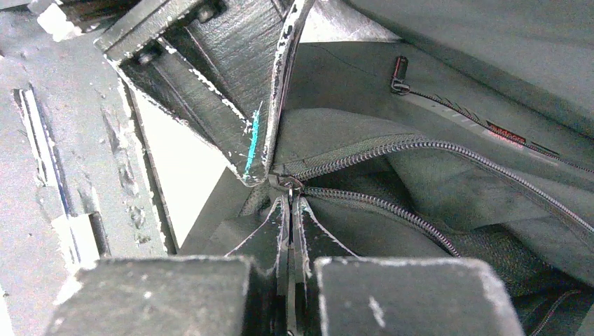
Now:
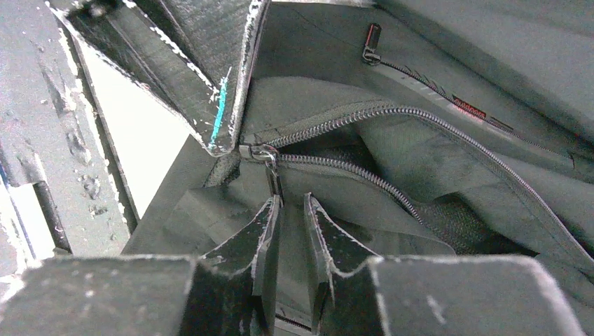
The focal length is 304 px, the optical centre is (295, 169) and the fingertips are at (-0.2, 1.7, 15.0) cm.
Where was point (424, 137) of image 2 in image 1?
[459, 169]
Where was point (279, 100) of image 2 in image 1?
[307, 132]
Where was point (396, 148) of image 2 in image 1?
[429, 179]
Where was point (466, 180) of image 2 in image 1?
[509, 212]
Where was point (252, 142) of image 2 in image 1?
[280, 172]
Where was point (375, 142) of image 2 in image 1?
[407, 173]
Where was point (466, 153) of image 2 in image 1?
[507, 186]
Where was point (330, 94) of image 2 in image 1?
[358, 127]
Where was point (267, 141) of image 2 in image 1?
[294, 173]
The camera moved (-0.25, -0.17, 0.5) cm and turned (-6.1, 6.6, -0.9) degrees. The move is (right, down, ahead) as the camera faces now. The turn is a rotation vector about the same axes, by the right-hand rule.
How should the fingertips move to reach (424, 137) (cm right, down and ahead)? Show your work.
Same point in image 1: (459, 169)
Lens distortion: small
Without the rotation = (459, 169) rotated by (6.1, -6.6, 0.9) degrees = (417, 140)
Disparity in x = 417 - 424 = -7 px, too small to triangulate
Depth ≈ 16.6 cm
Right of the camera = (x - centre x) * depth / focal length = (424 - 295) * 16.6 / 304 = 7.0 cm
Down from the camera = (y - centre y) * depth / focal length = (137 - 169) * 16.6 / 304 = -1.7 cm
Offset = (right, down, depth) - fingertips = (7.0, -1.7, 16.6) - (-0.2, 1.7, 15.0) = (7.2, -3.4, 1.6) cm
Would the fingertips close on that exact spot? no
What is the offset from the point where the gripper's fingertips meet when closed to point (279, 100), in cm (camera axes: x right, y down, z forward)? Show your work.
Same point in image 1: (307, 132)
Lens distortion: small
Without the rotation = (307, 132) rotated by (6.1, -6.6, 0.9) degrees = (273, 98)
Disparity in x = 273 - 279 = -6 px, too small to triangulate
Depth ≈ 13.2 cm
Right of the camera = (x - centre x) * depth / focal length = (279 - 295) * 13.2 / 304 = -0.7 cm
Down from the camera = (y - centre y) * depth / focal length = (100 - 169) * 13.2 / 304 = -3.0 cm
Offset = (right, down, depth) - fingertips = (-0.7, -3.0, 13.2) - (-0.2, 1.7, 15.0) = (-0.5, -4.7, -1.8) cm
Would the fingertips close on that exact spot? no
